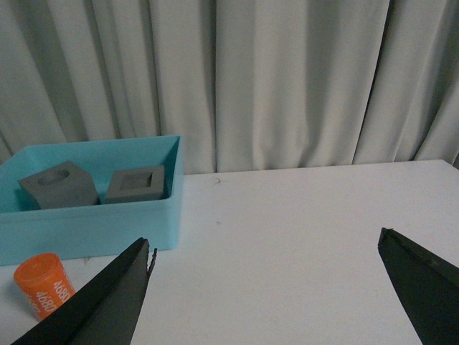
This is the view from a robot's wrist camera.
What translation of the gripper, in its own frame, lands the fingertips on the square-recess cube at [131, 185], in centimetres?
left by 17.2, down by 18.0, forward by 32.5
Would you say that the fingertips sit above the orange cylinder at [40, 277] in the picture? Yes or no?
yes
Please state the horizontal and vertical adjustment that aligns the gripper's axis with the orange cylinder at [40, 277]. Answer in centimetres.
left by 21.9, down by 18.5
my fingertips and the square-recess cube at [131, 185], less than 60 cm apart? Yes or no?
yes
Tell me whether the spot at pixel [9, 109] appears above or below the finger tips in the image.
above
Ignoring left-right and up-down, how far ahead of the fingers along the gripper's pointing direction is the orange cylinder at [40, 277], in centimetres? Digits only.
13.9
